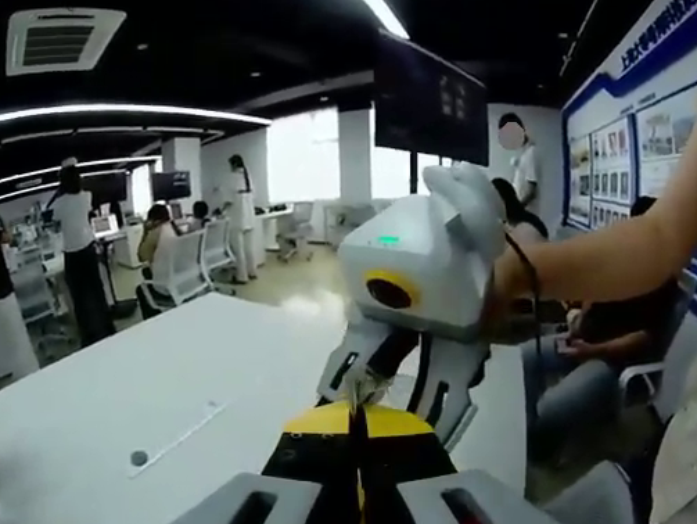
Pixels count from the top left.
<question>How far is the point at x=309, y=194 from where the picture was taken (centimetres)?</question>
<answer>537.7 cm from the camera.</answer>
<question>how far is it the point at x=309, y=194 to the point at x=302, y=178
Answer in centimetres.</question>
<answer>Approximately 35.8 cm.</answer>
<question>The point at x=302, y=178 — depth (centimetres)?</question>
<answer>Approximately 536.7 cm.</answer>
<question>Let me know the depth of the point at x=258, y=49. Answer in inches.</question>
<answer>Roughly 106.3 in from the viewpoint.</answer>
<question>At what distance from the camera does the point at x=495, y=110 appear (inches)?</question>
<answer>Roughly 147.9 in.</answer>
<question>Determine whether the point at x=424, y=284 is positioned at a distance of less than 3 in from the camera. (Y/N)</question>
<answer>N.</answer>
